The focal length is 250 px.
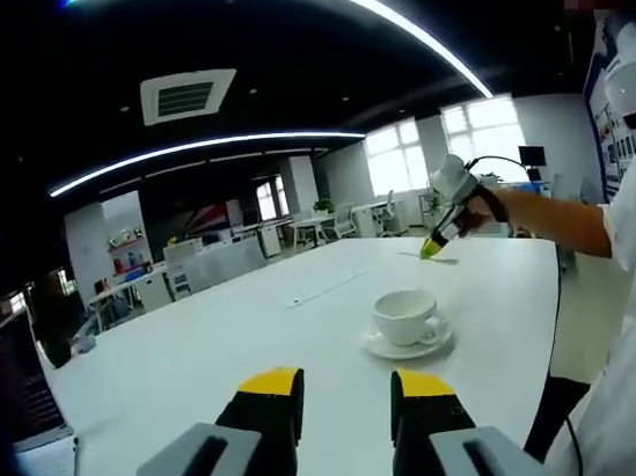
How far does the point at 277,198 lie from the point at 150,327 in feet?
17.531

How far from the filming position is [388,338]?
336mm

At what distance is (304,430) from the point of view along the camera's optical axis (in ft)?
0.725

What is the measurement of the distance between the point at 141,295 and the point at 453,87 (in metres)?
5.269

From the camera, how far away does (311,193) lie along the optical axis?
19.633ft

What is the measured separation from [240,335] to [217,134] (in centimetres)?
380.3

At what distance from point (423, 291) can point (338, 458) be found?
0.280 metres

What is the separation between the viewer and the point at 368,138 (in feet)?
17.749

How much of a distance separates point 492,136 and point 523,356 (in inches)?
178.27

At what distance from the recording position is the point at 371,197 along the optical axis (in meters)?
5.711

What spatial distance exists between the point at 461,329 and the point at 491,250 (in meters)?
0.473

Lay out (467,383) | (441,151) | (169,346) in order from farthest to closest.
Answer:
(441,151)
(169,346)
(467,383)

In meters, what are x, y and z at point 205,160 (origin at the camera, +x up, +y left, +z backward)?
(1.669, 2.390, -4.619)

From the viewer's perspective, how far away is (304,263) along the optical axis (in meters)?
1.075

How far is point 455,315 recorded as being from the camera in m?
0.376

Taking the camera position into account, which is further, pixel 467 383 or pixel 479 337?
pixel 479 337

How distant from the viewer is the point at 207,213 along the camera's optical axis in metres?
5.021

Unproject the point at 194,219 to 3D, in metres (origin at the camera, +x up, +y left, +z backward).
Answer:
(0.449, 2.703, -4.843)

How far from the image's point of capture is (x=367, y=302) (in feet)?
1.764

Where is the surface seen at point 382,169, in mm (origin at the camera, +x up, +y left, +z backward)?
(1588, -1454, -5331)

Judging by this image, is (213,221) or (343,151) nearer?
(213,221)

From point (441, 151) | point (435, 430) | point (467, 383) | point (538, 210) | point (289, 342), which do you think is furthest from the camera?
point (441, 151)

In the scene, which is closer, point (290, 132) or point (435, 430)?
point (435, 430)
